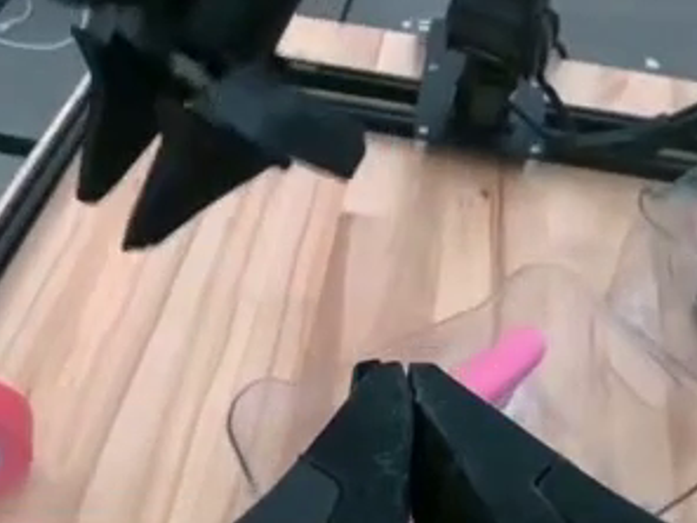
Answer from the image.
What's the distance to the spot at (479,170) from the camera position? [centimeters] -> approximately 73.3 centimetres
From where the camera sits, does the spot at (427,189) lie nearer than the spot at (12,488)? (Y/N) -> N
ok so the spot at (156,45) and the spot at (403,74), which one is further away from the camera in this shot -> the spot at (403,74)
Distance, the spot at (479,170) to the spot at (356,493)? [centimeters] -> approximately 68.6 centimetres
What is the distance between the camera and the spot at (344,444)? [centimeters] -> approximately 7.8 centimetres
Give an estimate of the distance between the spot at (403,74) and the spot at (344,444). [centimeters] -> approximately 77.2 centimetres
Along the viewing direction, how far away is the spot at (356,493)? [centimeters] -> approximately 6.7 centimetres
